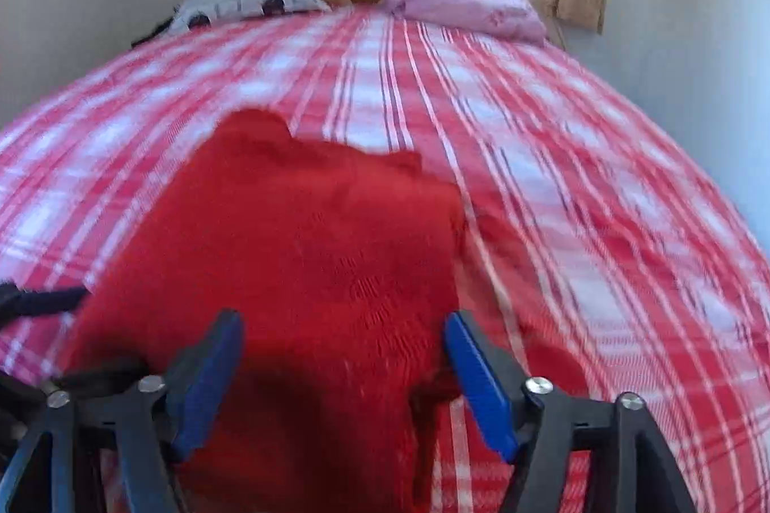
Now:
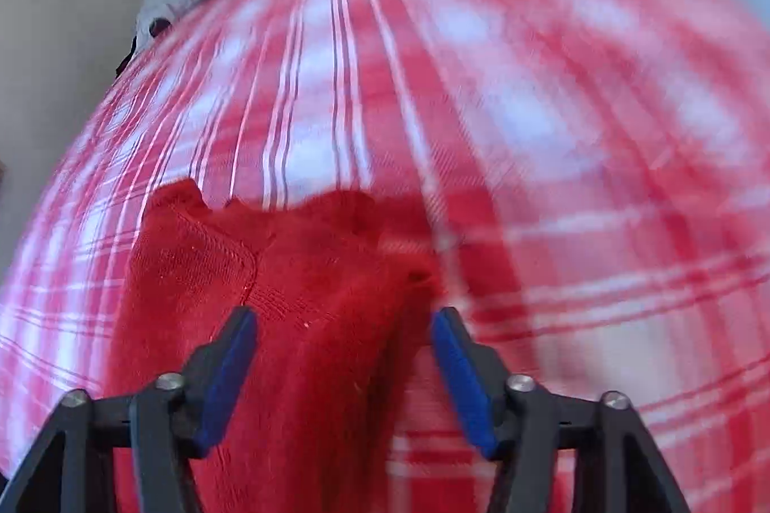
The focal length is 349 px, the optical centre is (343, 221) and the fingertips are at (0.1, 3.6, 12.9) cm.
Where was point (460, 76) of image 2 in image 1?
[483, 135]
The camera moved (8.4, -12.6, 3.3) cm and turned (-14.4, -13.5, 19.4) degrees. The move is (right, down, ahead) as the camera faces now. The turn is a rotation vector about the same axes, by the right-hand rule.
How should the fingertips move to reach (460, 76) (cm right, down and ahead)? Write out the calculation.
In image 1: (483, 135)
Lens distortion: noticeable, but triangulation still works here
Corrected for the turn = (483, 135) rotated by (14.4, 13.5, -19.4) degrees = (550, -57)
Disparity in y = -57 - 76 = -133 px
Pixels from centre = -57 - 221 = -278 px
Depth = (focal length · move down - pixels from centre · move ahead) / disparity = (349 · (-12.6) - (-278) · 3.3) / (-133) = (-4397.4 - (-917.4)) / (-133) = -3480 / (-133) = 26.2 cm
Right of the camera ≈ 9.8 cm
Down from the camera ≈ -12.1 cm
From the fingertips = (right, down, depth) - fingertips = (9.8, -12.1, 26.2) - (0.1, 3.6, 12.9) = (9.7, -15.7, 13.3) cm
If I closed now, would that point be between the fingertips? no
